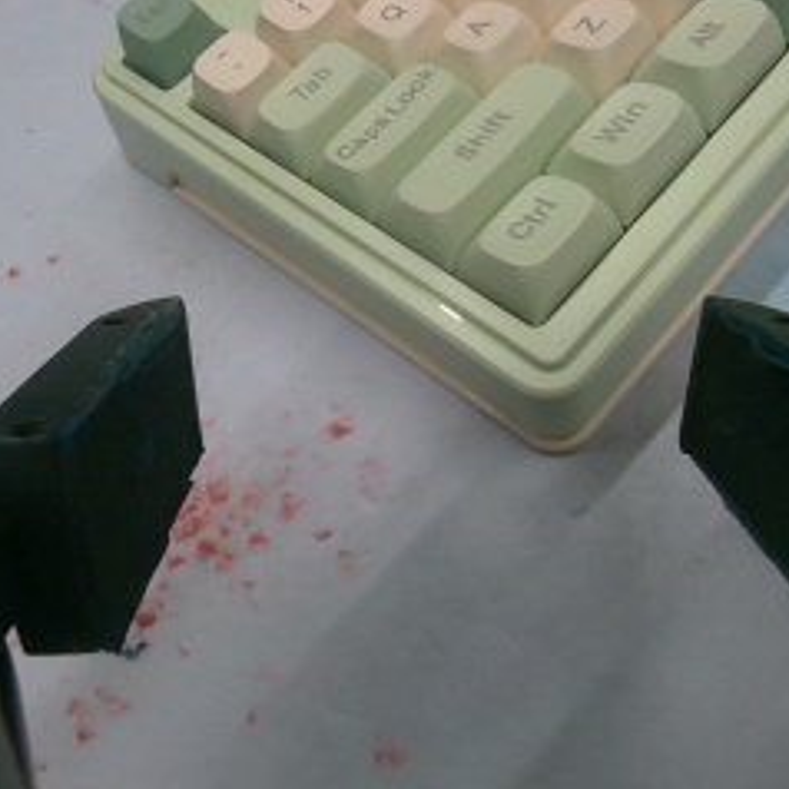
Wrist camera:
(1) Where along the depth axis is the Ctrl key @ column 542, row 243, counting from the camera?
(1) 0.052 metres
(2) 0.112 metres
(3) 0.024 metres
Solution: (2) 0.112 metres
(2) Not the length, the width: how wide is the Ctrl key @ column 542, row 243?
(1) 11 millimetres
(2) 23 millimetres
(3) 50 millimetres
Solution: (2) 23 millimetres
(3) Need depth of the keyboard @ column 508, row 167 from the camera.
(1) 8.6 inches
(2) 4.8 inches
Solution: (2) 4.8 inches
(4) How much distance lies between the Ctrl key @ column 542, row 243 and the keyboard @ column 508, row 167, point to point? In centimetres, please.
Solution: 1.8 centimetres
